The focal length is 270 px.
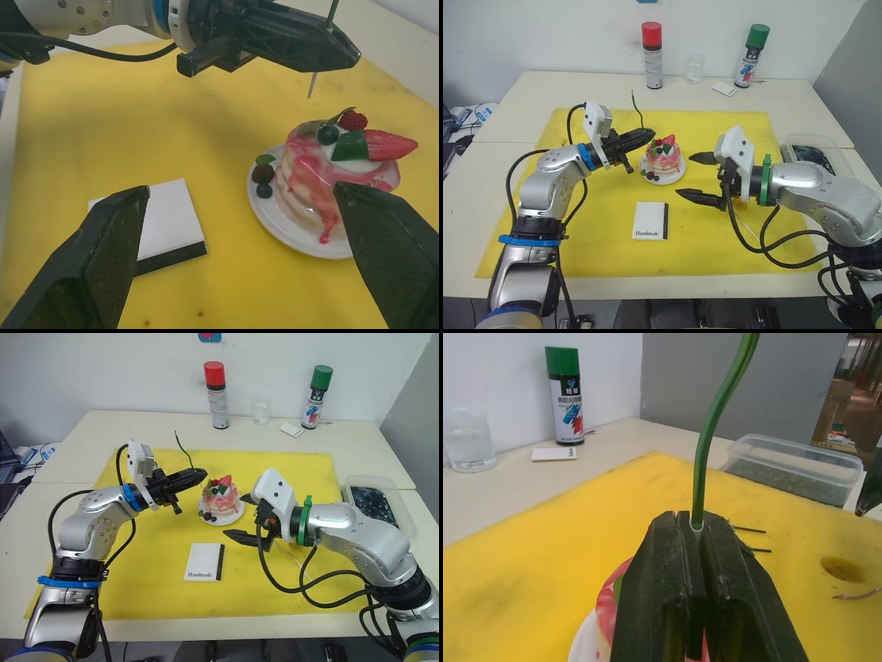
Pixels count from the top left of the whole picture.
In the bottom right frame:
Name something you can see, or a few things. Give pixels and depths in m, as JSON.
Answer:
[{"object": "greenish candle", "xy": [714, 422], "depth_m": 0.071}]

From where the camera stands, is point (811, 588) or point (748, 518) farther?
point (748, 518)

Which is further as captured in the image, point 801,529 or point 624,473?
point 624,473

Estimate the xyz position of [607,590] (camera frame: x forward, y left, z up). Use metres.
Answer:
(0.157, 0.033, -0.053)

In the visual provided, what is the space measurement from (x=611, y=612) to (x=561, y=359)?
0.508 meters

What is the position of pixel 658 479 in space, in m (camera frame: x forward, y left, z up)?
(0.438, 0.009, 0.032)

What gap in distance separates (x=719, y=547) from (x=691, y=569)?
0.033 ft

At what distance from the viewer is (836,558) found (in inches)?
11.42

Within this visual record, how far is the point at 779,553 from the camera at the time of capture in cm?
29.0

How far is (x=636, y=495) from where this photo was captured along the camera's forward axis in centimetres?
39.1

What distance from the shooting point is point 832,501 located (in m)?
0.395

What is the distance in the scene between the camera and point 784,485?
432 millimetres

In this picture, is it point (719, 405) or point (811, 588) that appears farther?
point (811, 588)

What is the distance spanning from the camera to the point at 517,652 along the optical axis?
0.188 m

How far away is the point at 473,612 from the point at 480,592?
0.070 ft

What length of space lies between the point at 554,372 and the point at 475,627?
0.462 m

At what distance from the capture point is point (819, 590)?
25.0 cm

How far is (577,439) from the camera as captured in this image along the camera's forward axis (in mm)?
591
